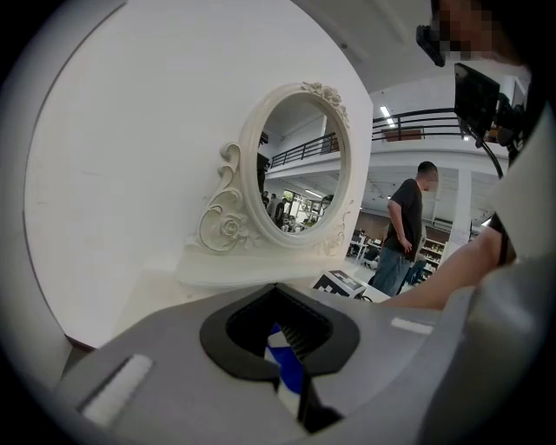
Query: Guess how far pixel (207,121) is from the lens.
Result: 11.8 in
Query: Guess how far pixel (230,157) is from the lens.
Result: 13.0 in
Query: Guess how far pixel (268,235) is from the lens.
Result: 16.6 in
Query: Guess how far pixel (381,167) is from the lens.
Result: 83.8 in
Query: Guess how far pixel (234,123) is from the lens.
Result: 13.3 in
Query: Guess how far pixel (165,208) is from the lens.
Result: 12.0 in
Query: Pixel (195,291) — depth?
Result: 9.5 in
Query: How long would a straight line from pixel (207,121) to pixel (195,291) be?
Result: 17.6 in
